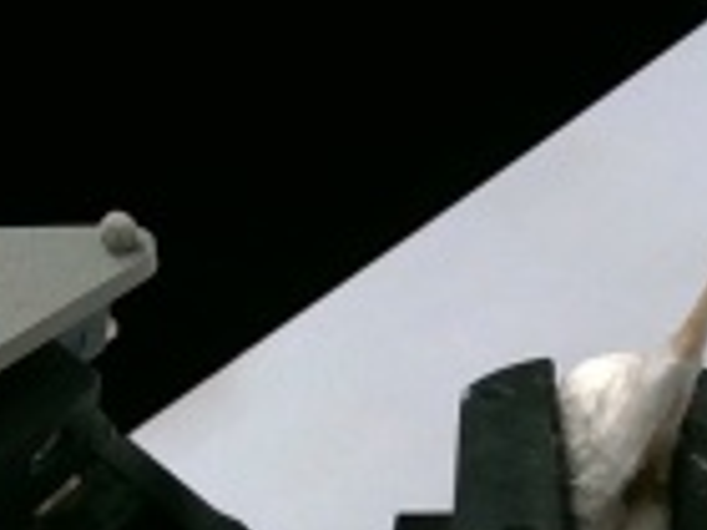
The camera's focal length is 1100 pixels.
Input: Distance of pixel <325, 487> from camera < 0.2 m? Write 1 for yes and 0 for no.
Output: 0
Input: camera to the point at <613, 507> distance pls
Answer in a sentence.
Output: I'd estimate 0.095 m.
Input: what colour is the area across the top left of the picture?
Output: black
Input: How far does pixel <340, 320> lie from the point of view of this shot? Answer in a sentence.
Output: Its depth is about 0.465 m.
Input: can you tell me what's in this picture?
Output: a close-up of dark gripper fingers around a whitish object with a thin tan end, with a pale flat surface and a black background behind, and a grey and black piece of hardware on the left.
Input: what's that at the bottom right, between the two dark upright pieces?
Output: a white, lumpy thing with a tan stick-like end
